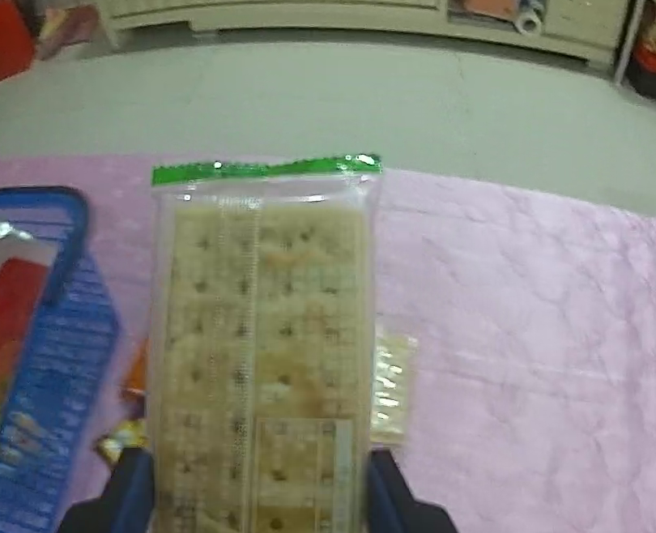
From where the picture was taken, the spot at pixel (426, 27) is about 4.7 ft away.
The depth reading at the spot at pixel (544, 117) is 4.1 ft.
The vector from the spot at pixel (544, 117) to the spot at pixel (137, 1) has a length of 4.3 ft.
